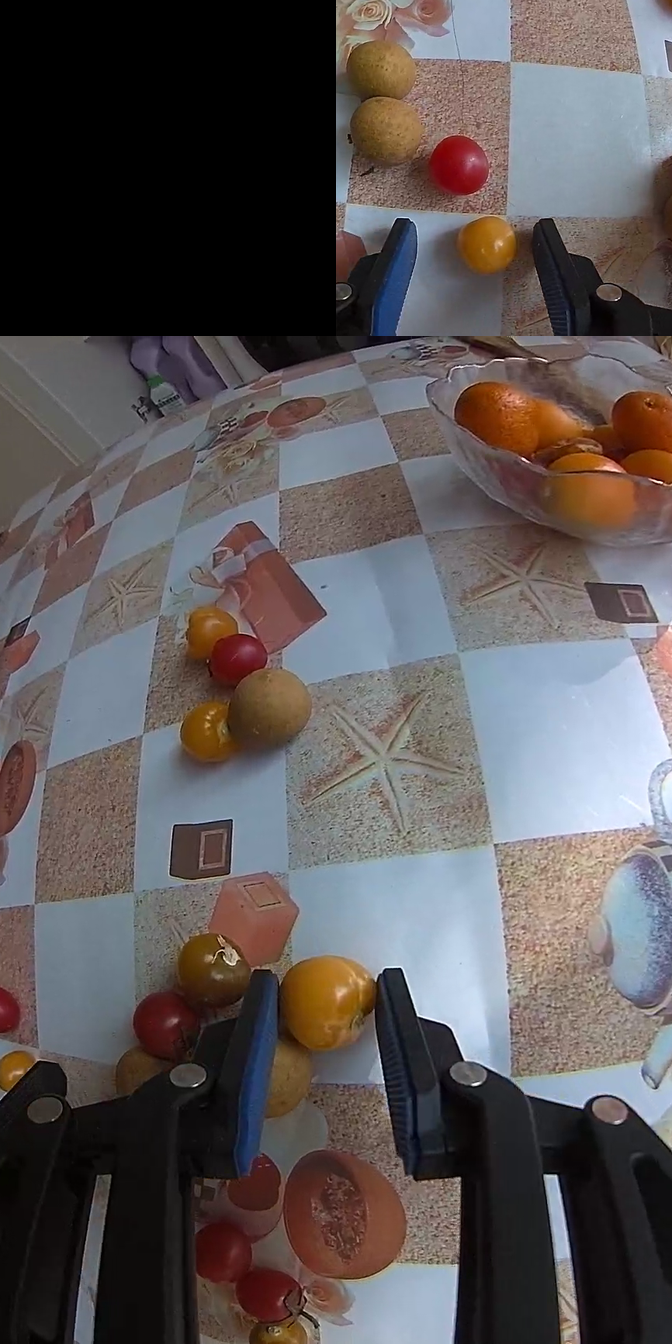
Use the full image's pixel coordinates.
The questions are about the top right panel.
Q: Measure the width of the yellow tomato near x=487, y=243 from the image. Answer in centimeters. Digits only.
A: 2.0
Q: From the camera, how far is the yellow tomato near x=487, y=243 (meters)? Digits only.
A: 0.111
